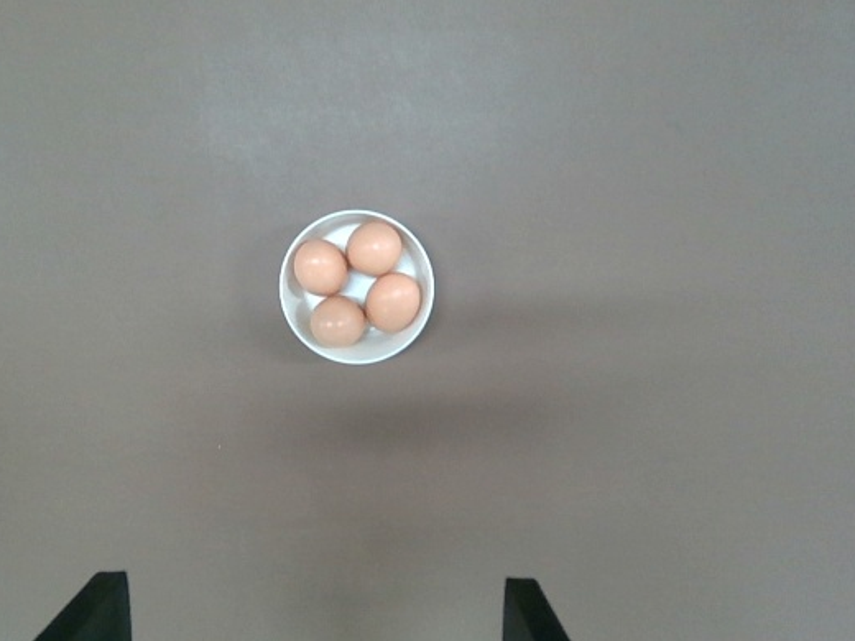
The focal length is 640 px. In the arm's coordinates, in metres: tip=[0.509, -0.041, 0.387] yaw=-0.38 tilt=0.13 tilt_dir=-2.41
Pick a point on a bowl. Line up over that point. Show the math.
Bowl: pixel (380, 345)
Spot straight below the gripper: (371, 328)
Offset right in the picture ≈ 0.008 m
Offset up in the picture ≈ -0.013 m
Picture right, in the arm's axes = (cos(yaw), sin(yaw)) = (cos(-0.38), sin(-0.38)) = (0.929, -0.371)
Picture up, in the arm's axes = (-sin(yaw), cos(yaw)) = (0.371, 0.929)
Move = offset right * picture right + offset up * picture up = 0.008 * (0.929, -0.371) + (-0.013) * (0.371, 0.929) = (0.003, -0.015) m
New position = tip + move = (0.509, -0.041) + (0.003, -0.015) = (0.512, -0.056) m
Distance to move = sqrt(0.003^2 + (-0.015)^2) = 0.015 m
Already lined up (within 0.02 m)? 0.015 < 0.02, so yes
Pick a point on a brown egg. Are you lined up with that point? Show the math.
Brown egg: pixel (395, 296)
Spot straight below the gripper: (371, 328)
Offset right in the picture ≈ 0.020 m
Offset up in the picture ≈ 0.029 m
Picture right, in the arm's axes = (cos(yaw), sin(yaw)) = (cos(-0.38), sin(-0.38)) = (0.929, -0.371)
Picture up, in the arm's axes = (-sin(yaw), cos(yaw)) = (0.371, 0.929)
Move = offset right * picture right + offset up * picture up = 0.020 * (0.929, -0.371) + 0.029 * (0.371, 0.929) = (0.029, 0.020) m
New position = tip + move = (0.509, -0.041) + (0.029, 0.020) = (0.538, -0.021) m
Distance to move = sqrt(0.029^2 + 0.020^2) = 0.035 m
Lined up (within 0.02 m)? 0.035 >= 0.02, so no
